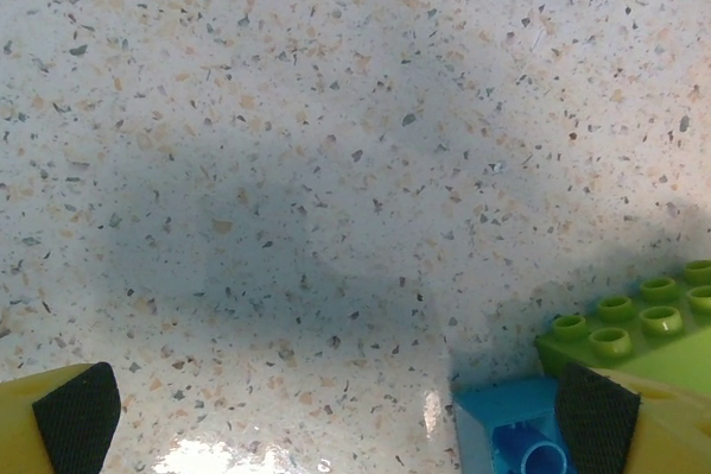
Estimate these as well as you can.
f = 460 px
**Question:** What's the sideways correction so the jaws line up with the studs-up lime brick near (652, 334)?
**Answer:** right 8.3 cm

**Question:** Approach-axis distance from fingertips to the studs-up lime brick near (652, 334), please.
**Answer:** 2.8 cm

